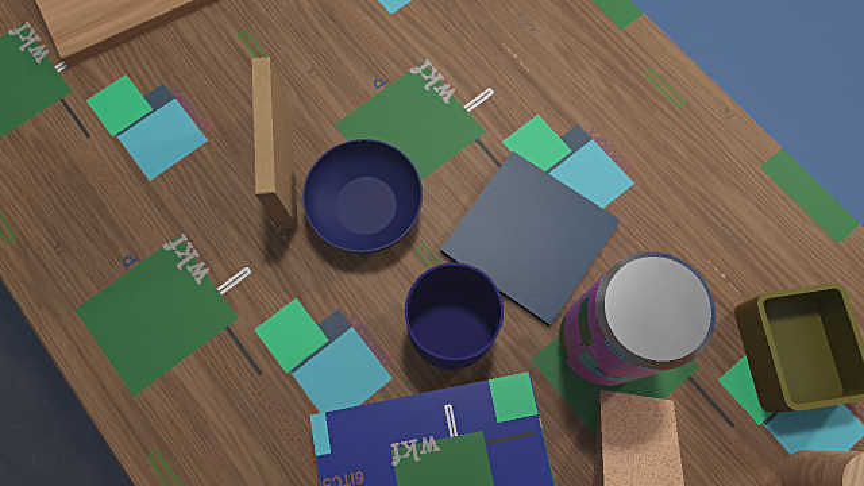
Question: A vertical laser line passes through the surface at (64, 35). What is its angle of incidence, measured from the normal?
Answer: 0 deg.

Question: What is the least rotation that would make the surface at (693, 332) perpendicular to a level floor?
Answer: 90 deg.

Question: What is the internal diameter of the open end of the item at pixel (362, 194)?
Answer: 84mm.

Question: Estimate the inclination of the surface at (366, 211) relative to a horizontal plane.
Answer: 0 deg.

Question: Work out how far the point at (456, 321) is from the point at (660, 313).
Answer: 157mm.

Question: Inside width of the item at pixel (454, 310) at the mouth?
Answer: 60mm.

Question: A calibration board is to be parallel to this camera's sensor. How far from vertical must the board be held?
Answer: 74 deg.

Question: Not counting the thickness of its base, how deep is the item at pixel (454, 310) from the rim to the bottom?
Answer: 50mm.

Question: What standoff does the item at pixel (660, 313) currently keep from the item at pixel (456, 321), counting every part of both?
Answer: 45mm.

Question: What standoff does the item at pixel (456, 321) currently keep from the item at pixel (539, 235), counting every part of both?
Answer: 8mm.

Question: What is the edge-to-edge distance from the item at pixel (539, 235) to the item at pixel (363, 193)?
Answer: 27mm.

